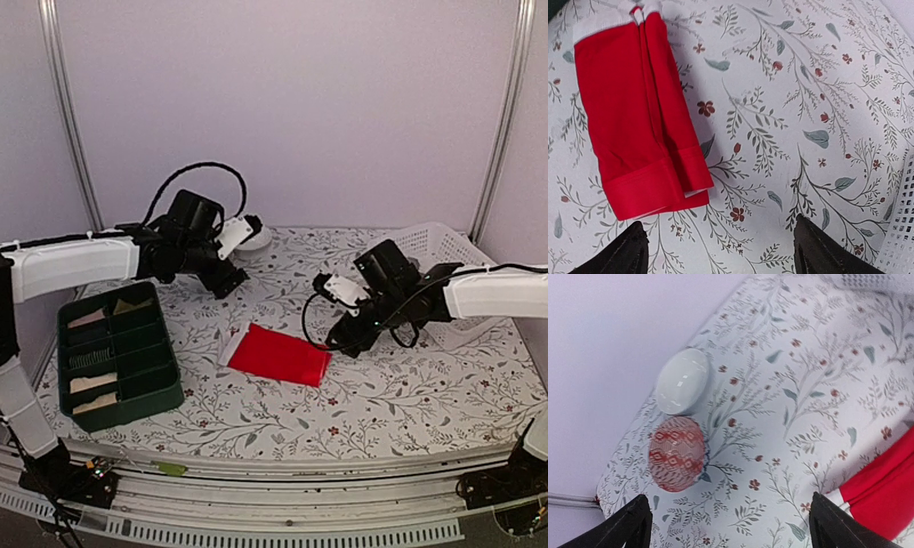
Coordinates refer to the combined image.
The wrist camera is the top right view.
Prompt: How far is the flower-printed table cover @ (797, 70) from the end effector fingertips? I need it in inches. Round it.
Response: 8

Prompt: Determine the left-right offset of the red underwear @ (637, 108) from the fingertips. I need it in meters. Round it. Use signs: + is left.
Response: +0.07

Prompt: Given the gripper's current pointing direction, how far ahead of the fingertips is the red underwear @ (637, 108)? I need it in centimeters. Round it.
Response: 9

